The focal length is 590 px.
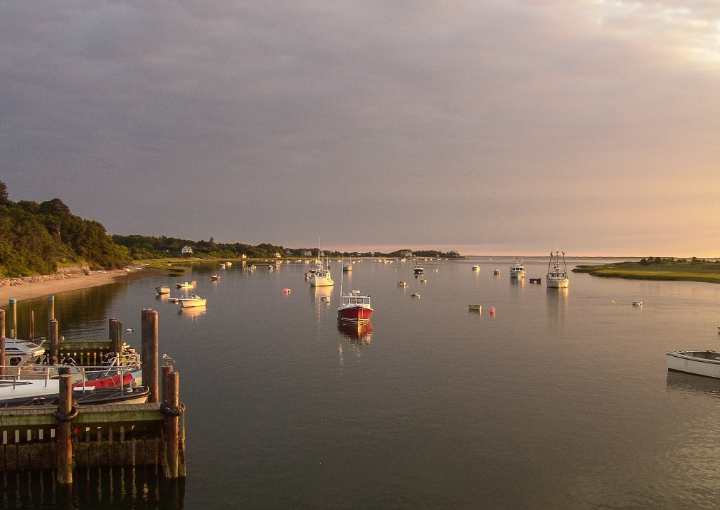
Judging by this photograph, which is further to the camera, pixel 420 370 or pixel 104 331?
pixel 104 331

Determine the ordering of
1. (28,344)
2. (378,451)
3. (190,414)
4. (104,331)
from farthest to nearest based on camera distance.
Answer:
(104,331) → (28,344) → (190,414) → (378,451)

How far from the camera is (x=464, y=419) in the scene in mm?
30435

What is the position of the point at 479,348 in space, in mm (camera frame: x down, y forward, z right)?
(8697, 54186, 10997)

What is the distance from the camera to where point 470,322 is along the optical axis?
75397 millimetres

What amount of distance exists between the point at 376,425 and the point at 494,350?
2650 cm

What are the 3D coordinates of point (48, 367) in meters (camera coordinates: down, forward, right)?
(4.95, 25.84, -13.70)

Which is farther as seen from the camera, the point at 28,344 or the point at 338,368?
the point at 338,368

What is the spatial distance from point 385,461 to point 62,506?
11.9m

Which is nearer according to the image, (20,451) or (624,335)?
(20,451)

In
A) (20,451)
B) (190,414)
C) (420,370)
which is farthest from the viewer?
(420,370)

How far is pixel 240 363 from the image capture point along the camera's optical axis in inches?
1785

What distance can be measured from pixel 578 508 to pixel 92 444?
1703cm

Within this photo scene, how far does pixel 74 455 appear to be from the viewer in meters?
20.8

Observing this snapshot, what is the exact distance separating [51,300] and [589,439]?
41192 mm

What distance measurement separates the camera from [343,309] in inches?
2761

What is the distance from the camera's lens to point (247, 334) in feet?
203

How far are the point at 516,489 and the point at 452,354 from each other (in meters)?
29.5

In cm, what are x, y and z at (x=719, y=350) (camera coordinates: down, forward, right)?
(893, 5435, 3332)

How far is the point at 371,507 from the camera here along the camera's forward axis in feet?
65.2

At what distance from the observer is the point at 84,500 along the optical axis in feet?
64.5

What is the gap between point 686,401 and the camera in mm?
35789

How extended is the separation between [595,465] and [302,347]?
3351cm
